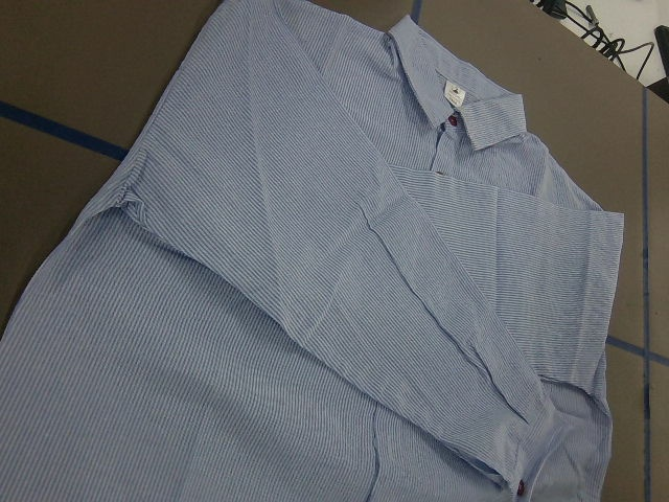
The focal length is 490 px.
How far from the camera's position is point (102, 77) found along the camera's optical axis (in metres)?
0.35

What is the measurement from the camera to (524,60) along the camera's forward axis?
591 mm

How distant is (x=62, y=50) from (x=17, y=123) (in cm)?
6.4

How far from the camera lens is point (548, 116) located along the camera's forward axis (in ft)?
1.94

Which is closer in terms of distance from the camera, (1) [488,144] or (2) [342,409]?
(2) [342,409]

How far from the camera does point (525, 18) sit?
2.001ft

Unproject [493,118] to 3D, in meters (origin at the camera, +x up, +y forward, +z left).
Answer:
(0.146, 0.526, -0.172)

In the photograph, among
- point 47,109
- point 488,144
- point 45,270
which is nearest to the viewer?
point 45,270

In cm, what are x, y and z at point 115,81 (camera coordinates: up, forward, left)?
(12.5, 35.2, 15.9)

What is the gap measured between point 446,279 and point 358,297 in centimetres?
9.9

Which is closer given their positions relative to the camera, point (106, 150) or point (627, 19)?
point (106, 150)

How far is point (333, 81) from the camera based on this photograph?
44.4 centimetres

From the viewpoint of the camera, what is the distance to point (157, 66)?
14.53 inches

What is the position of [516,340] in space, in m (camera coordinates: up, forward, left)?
(-0.085, 0.479, -0.179)

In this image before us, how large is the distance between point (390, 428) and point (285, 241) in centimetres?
17.2

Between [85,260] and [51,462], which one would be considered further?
[85,260]

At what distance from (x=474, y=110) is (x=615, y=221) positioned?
0.754ft

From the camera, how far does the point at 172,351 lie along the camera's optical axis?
328mm

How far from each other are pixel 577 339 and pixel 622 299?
0.384ft

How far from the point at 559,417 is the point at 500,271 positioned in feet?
0.51

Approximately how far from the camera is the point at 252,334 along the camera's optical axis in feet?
1.18

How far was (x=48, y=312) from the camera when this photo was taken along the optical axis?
0.991ft

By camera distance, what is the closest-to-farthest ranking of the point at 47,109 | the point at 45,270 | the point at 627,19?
1. the point at 45,270
2. the point at 47,109
3. the point at 627,19
